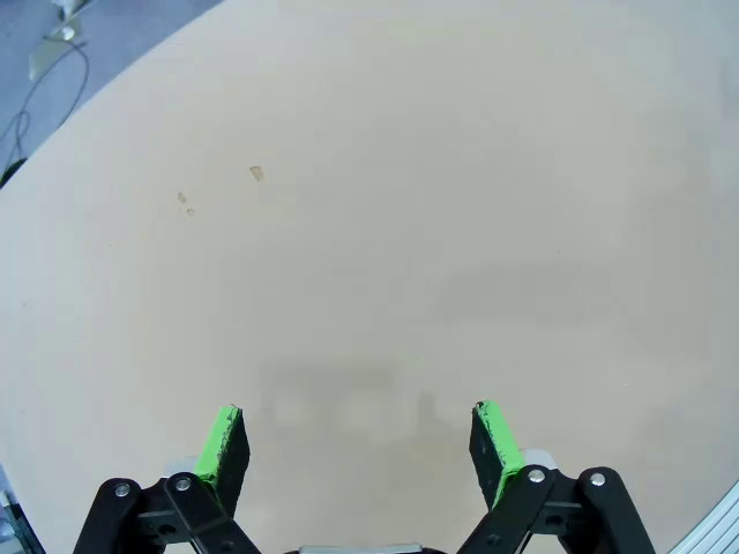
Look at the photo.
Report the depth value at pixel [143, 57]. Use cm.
31.5 centimeters
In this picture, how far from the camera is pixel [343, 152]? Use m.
0.280 meters
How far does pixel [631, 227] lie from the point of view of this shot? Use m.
0.253 meters
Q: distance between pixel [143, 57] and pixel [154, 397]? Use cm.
32.0 centimeters
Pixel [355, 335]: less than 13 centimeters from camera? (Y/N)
N
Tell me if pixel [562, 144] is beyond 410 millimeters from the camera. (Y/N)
N
